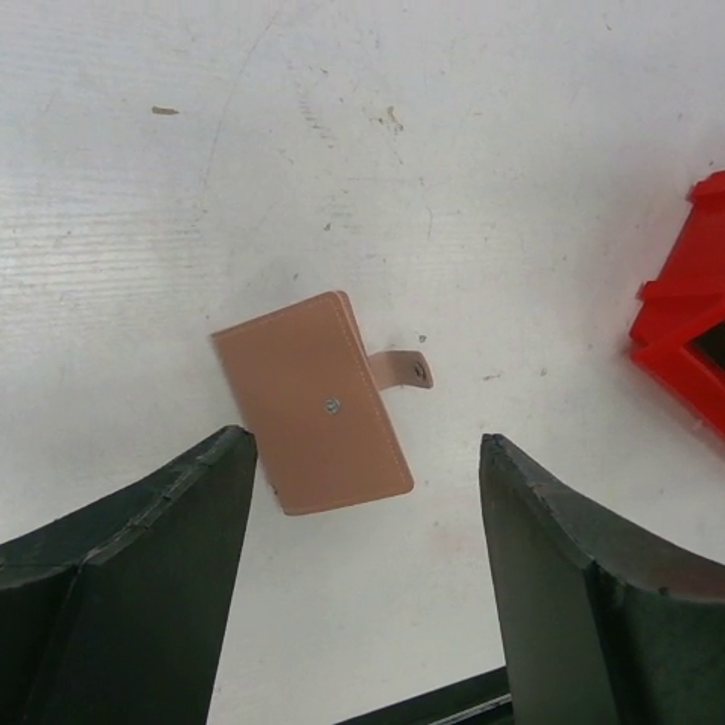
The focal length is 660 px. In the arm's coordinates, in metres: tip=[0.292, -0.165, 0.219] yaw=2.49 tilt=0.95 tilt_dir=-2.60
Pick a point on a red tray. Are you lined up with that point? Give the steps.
Red tray: at (663, 323)
Going straight down, the gripper lands at: (195, 393)
Offset right in the image ≈ 0.302 m
Offset up in the image ≈ 0.041 m
Image right, in the arm's axes = (cos(yaw), sin(yaw)) = (cos(2.49), sin(2.49)) = (-0.795, 0.606)
Image up, in the arm's axes = (-sin(yaw), cos(yaw)) = (-0.606, -0.795)
Move = offset right * image right + offset up * image up = 0.302 * (-0.795, 0.606) + 0.041 * (-0.606, -0.795) = (-0.265, 0.150) m
Target = tip + move = (0.292, -0.165) + (-0.265, 0.150) = (0.027, -0.015) m
Distance to move = sqrt((-0.265)^2 + 0.150^2) = 0.305 m
Lined up (within 0.02 m)? 0.305 >= 0.02, so no
